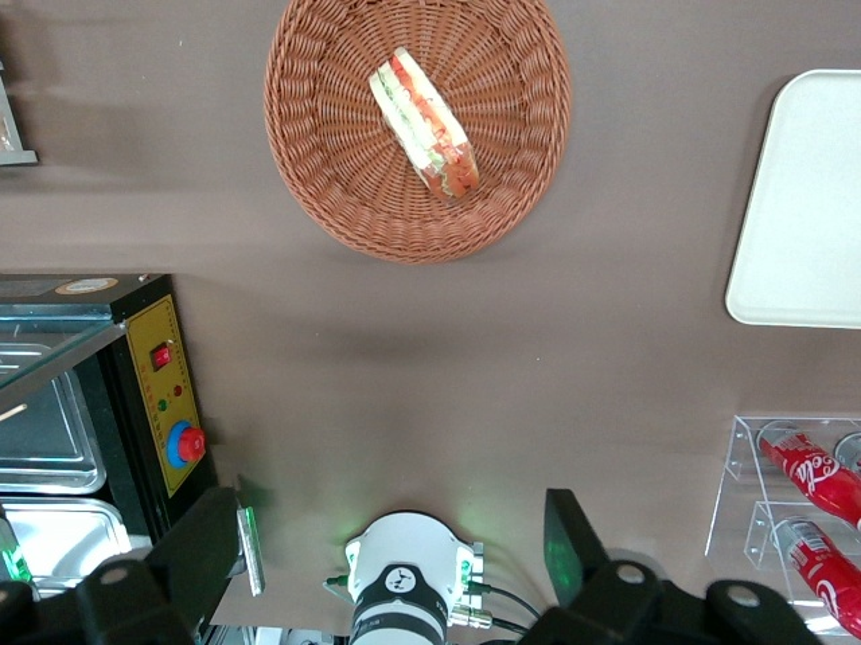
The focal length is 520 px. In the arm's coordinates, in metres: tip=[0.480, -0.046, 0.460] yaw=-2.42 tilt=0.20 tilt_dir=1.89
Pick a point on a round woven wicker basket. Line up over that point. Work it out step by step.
Round woven wicker basket: pixel (315, 188)
Going straight down, the gripper lands at: (450, 242)
Gap right in the picture ≈ -0.142 m
Gap up in the picture ≈ 0.057 m
Picture right, in the arm's axes = (cos(yaw), sin(yaw)) = (cos(-2.42), sin(-2.42)) = (-0.751, -0.661)
Picture up, in the arm's axes = (-sin(yaw), cos(yaw)) = (0.661, -0.751)
Move = gap right × picture right + gap up × picture up = -0.142 × (-0.751, -0.661) + 0.057 × (0.661, -0.751) = (0.144, 0.051) m
Target = tip + move = (0.480, -0.046) + (0.144, 0.051) = (0.624, 0.005) m
Length of the move = √(0.144² + 0.051²) = 0.153 m
Lined up to begin with (within 0.02 m)? 0.153 ≥ 0.02, so no
